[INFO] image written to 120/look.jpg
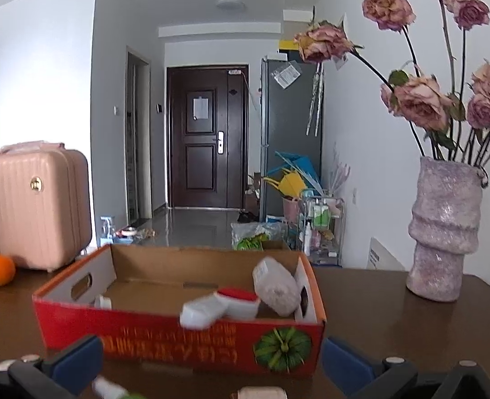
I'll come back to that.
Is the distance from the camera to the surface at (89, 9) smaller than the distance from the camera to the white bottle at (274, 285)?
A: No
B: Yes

A

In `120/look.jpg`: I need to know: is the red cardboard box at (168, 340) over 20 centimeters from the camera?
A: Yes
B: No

A

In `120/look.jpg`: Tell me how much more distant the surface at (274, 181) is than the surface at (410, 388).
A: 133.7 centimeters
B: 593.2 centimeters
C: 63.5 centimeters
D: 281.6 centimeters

D

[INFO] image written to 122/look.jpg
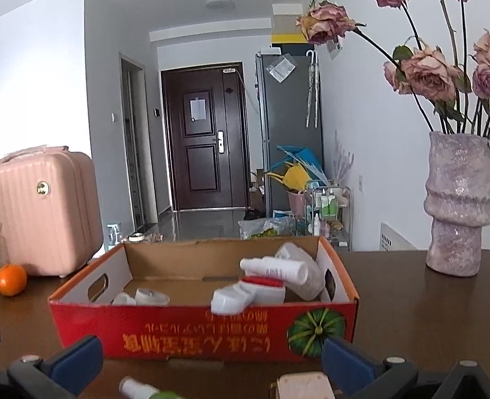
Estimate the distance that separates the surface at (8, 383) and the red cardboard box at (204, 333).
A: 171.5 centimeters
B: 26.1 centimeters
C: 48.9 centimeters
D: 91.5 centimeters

B

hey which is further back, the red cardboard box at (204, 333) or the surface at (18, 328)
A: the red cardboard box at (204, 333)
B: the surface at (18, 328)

B

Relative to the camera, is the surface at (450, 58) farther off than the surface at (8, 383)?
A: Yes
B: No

A

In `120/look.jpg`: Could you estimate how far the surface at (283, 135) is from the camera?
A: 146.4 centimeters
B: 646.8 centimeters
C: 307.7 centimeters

C

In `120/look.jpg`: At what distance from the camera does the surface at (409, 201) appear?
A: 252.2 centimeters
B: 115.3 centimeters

B

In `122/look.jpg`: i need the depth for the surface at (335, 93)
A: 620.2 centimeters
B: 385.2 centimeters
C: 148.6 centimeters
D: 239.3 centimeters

D

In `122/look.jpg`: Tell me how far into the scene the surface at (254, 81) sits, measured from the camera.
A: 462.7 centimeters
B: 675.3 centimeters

A

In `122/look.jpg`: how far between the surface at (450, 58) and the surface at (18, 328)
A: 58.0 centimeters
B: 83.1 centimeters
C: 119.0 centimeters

C

